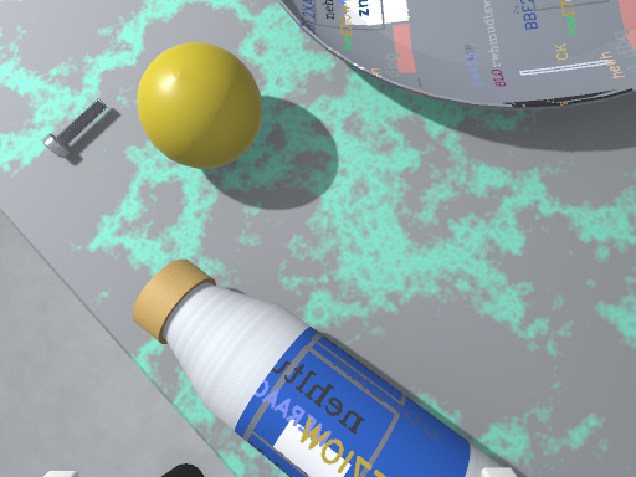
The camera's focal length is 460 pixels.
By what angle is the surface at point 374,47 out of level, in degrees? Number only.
22
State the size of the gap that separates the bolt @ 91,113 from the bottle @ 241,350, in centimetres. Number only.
9
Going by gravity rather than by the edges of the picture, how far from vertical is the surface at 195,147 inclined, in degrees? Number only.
25
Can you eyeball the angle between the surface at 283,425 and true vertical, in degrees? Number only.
75
